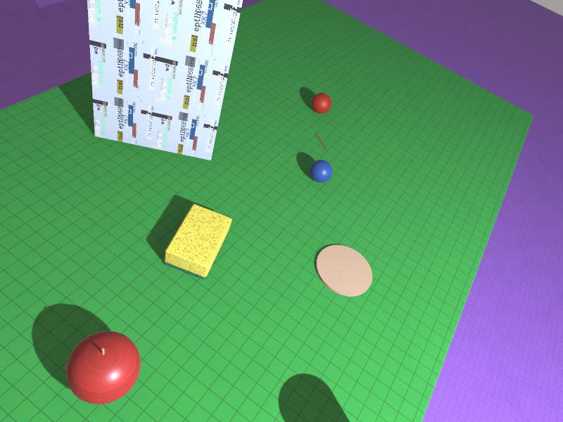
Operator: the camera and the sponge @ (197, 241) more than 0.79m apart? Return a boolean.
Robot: False
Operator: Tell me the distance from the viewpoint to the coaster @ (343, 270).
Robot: 0.697m
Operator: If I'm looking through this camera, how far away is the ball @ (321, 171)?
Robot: 0.790m
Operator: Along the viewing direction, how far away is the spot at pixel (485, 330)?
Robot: 1.486m
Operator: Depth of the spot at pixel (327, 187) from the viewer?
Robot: 0.818m
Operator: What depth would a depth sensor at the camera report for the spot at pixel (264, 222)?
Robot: 0.723m
